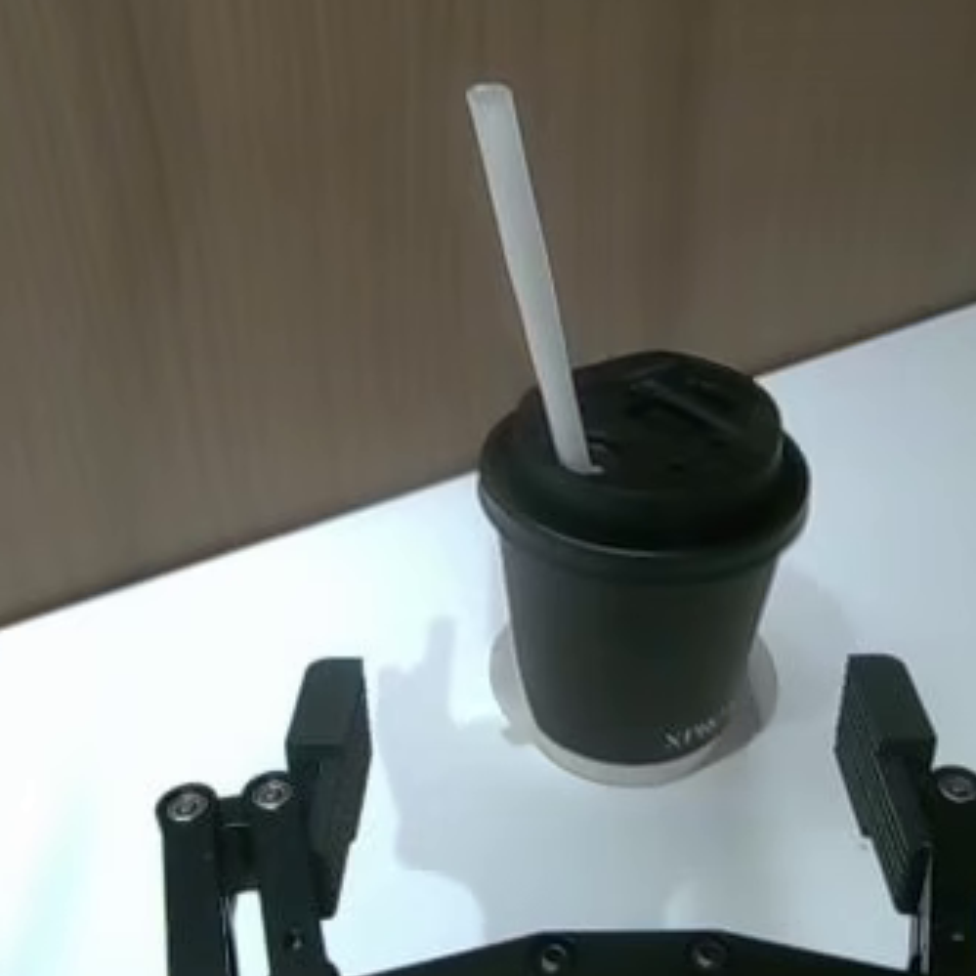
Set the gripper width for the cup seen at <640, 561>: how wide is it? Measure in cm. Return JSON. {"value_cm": 8.1}
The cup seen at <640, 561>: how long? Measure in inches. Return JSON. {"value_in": 4.8}
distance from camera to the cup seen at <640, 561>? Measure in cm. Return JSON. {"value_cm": 28.6}
